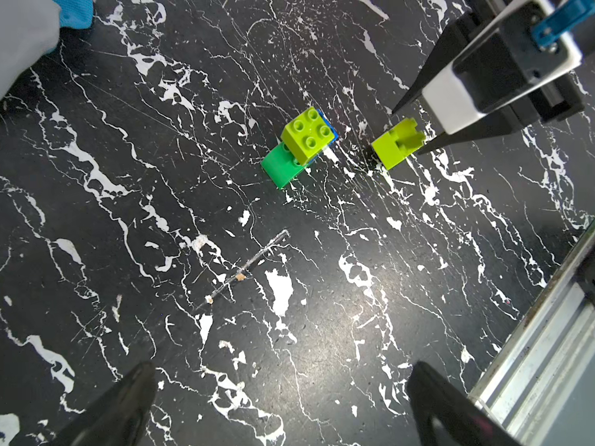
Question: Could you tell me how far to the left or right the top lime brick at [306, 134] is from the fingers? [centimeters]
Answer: Right by 1.8cm

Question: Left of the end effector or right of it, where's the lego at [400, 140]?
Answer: Right

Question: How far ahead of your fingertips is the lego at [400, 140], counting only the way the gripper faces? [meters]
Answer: Roughly 0.212m

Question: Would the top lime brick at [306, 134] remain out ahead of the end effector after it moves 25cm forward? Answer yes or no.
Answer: No

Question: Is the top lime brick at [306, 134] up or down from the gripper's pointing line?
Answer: Up

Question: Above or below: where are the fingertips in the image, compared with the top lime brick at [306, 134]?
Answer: Below

